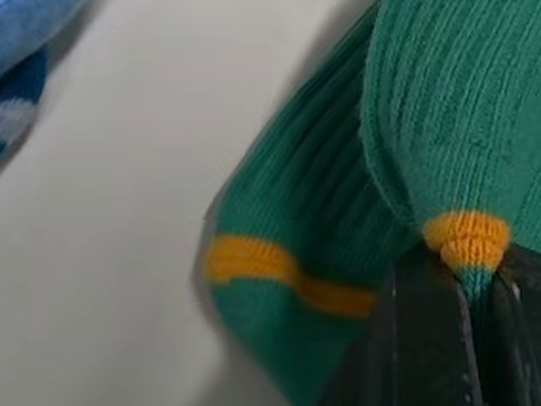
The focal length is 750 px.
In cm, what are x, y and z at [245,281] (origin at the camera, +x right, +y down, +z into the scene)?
(-0.4, 1.3, 12.3)

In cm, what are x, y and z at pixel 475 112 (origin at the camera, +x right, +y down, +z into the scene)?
(2.6, -1.2, 9.4)

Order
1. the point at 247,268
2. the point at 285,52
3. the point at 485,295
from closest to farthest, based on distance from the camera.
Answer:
the point at 485,295 → the point at 247,268 → the point at 285,52

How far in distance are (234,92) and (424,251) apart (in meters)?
0.08

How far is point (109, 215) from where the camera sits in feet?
0.47

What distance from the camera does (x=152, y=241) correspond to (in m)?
0.14

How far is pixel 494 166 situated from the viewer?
9.2 cm

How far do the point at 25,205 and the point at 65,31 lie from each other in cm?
3.8

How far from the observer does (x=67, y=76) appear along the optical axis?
153 mm

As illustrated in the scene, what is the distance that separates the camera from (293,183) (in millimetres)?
129

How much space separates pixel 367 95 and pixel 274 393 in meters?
0.06

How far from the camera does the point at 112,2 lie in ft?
0.53

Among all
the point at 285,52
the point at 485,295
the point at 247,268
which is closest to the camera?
the point at 485,295

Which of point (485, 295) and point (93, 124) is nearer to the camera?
point (485, 295)

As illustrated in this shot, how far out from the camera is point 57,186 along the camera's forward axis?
0.14 metres

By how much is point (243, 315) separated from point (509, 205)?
0.05 metres

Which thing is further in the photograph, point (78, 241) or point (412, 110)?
point (78, 241)

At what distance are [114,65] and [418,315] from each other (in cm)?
10.2

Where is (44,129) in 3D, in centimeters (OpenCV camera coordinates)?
(-4.2, -1.4, 14.8)

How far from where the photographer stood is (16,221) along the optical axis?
5.53 inches

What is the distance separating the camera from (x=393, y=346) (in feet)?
0.23

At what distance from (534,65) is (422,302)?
45mm
